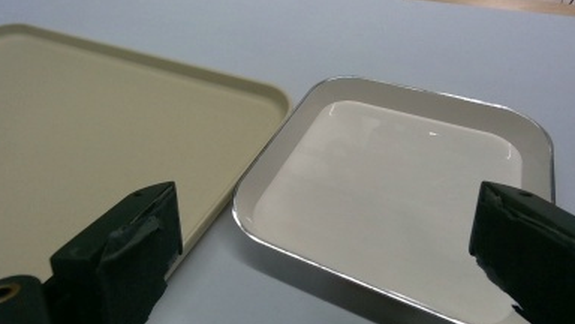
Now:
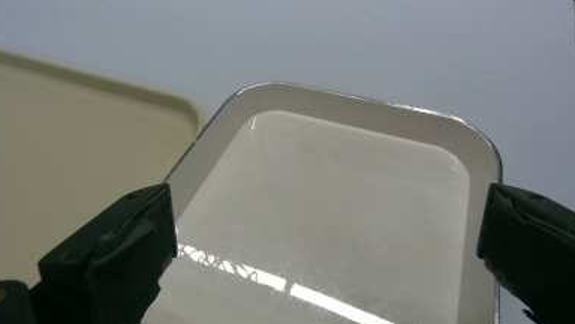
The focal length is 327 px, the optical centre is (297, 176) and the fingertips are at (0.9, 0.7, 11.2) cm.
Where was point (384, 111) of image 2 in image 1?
[445, 102]
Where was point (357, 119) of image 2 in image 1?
[420, 109]
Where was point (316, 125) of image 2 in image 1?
[384, 113]
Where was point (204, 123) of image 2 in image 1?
[292, 108]
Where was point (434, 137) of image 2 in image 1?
[490, 126]
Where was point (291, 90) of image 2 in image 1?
[364, 83]
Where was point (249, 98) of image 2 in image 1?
[327, 89]
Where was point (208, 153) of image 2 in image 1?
[293, 135]
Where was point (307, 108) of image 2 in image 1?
[377, 99]
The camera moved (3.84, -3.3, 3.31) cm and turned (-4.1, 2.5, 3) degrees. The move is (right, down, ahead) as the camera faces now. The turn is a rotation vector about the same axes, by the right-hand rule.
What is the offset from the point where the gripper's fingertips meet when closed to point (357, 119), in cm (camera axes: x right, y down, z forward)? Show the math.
Same point in image 1: (420, 109)
Lens distortion: small
With the camera's turn undone = (420, 109) rotated by (4.1, -2.5, -3) degrees = (402, 79)
Disparity in x = 402 − 357 = 45 px
Pixels from centre = 402 − 297 = 105 px
Depth = (focal length × move right − pixels from centre × move ahead) / disparity = (327 × 3.84 − 105 × 3.31) / 45 = (1255.68 − 347.55) / 45 = 908.13 / 45 = 20.2 cm
Right of the camera = (x − centre x) × depth / focal length = (357 − 297) × 20.2 / 327 = 3.7 cm
Down from the camera = (y − centre y) × depth / focal length = (119 − 176) × 20.2 / 327 = -3.5 cm
Offset = (right, down, depth) − fingertips = (3.7, -3.5, 20.2) − (0.9, 0.7, 11.2) = (2.8, -4.2, 9.0) cm
Between the fingers? no
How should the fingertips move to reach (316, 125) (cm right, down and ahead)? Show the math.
Same point in image 1: (384, 113)
Lens distortion: small
With the camera's turn undone = (384, 113) rotated by (4.1, -2.5, -3) degrees = (366, 85)
Disparity in x = 366 − 316 = 50 px
Pixels from centre = 366 − 297 = 69 px
Depth = (focal length × move right − pixels from centre × move ahead) / disparity = (327 × 3.84 − 69 × 3.31) / 50 = (1255.68 − 228.39) / 50 = 1027.29 / 50 = 20.5 cm
Right of the camera = (x − centre x) × depth / focal length = (316 − 297) × 20.5 / 327 = 1.2 cm
Down from the camera = (y − centre y) × depth / focal length = (125 − 176) × 20.5 / 327 = -3.2 cm
Offset = (right, down, depth) − fingertips = (1.2, -3.2, 20.5) − (0.9, 0.7, 11.2) = (0.3, -3.9, 9.3) cm
Between the fingers? no
